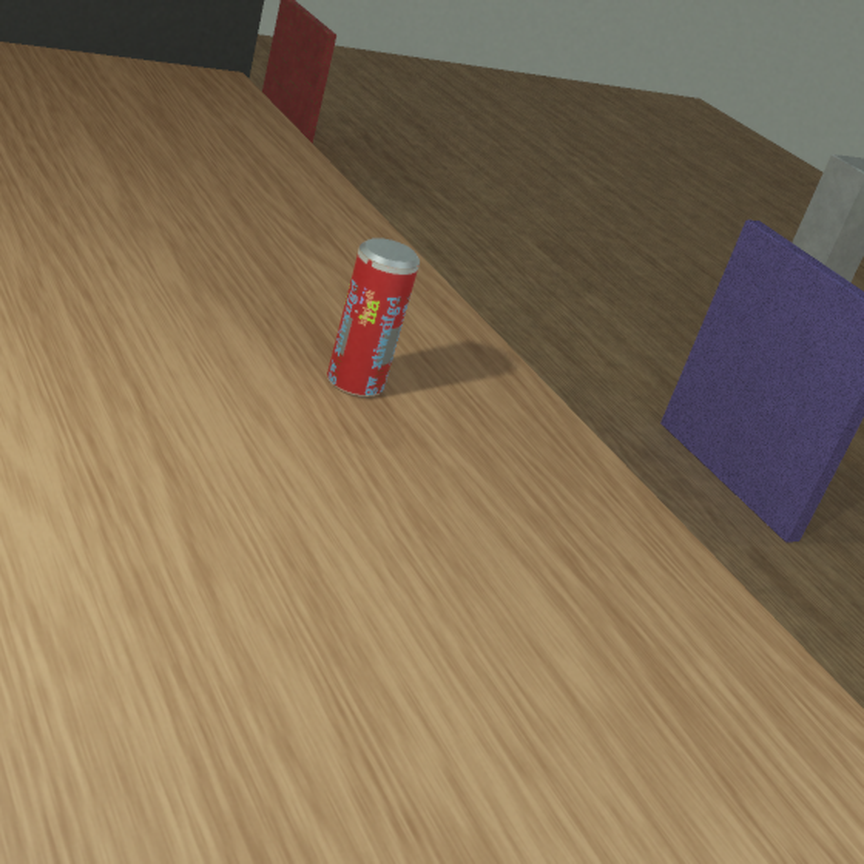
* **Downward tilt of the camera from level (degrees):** 29 degrees
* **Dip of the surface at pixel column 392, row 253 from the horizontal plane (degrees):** 1 degree
